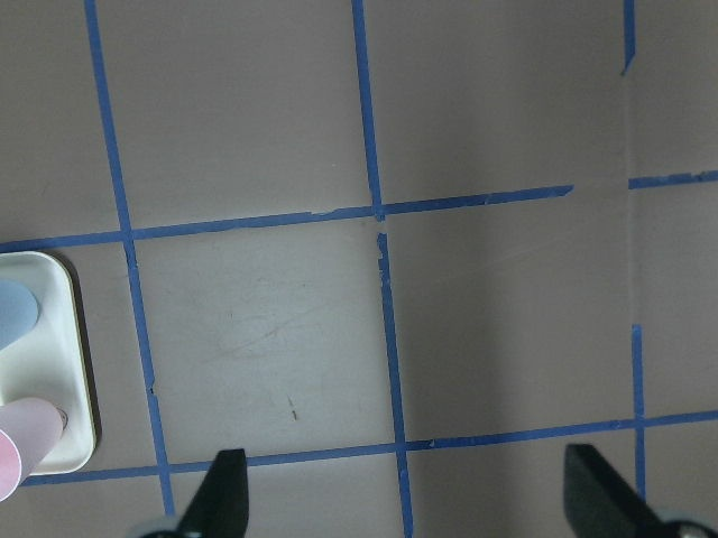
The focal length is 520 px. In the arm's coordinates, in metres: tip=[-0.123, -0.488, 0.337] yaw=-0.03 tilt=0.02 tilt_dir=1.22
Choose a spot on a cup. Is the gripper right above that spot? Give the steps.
Cup: at (18, 305)
Where the gripper would land: (375, 296)
Gap right in the image: about -0.323 m
Gap up in the image: about 0.003 m
Image right, in the arm's axes = (cos(yaw), sin(yaw)) = (cos(-0.03), sin(-0.03)) = (1.000, -0.030)
Image up, in the arm's axes = (-sin(yaw), cos(yaw)) = (0.030, 1.000)
Move = gap right * image right + gap up * image up = -0.323 * (1.000, -0.030) + 0.003 * (0.030, 1.000) = (-0.323, 0.013) m
New position = tip + move = (-0.123, -0.488) + (-0.323, 0.013) = (-0.446, -0.475) m
Distance to move = sqrt((-0.323)^2 + 0.013^2) = 0.323 m
Lined up (within 0.02 m)? 0.323 >= 0.02, so no
